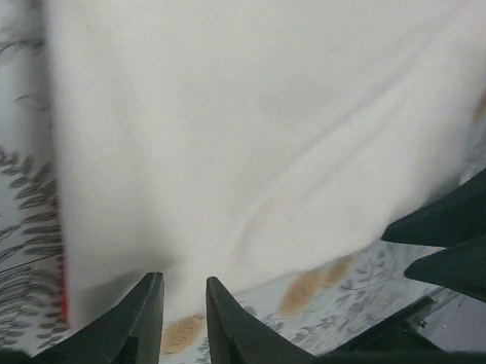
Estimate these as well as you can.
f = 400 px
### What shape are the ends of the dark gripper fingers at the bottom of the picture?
They taper to narrow, pointed tips.

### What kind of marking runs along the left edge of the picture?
There are dark, wavy stripes on a pale background.

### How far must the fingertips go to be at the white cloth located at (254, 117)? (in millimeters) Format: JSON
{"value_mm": 78}

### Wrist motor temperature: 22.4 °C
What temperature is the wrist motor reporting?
22.4 °C

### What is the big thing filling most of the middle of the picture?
A white cloth

